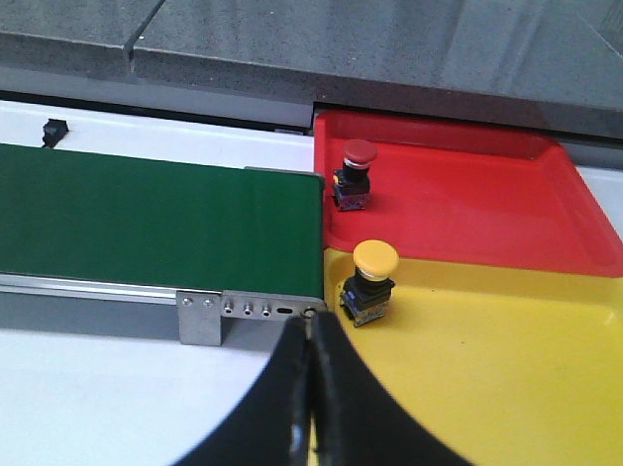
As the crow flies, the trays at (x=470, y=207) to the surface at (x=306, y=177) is 8.6 in.
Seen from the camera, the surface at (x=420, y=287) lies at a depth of 18.8 in.
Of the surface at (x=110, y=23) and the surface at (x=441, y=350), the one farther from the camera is the surface at (x=110, y=23).
